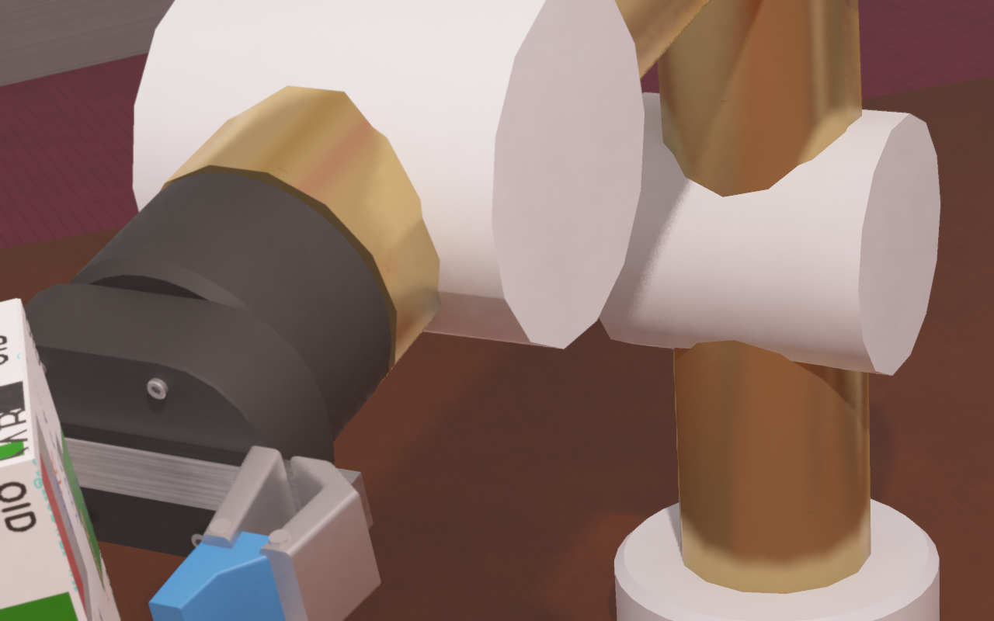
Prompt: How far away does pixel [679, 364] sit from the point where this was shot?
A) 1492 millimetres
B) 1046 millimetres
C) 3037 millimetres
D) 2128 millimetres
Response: B

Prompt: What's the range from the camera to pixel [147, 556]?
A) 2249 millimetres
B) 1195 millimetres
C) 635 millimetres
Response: B

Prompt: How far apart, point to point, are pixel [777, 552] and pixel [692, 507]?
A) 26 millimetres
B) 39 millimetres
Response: B

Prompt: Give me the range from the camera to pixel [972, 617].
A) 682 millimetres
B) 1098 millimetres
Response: B

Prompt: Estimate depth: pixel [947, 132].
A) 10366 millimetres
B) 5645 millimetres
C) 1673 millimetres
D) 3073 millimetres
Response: C

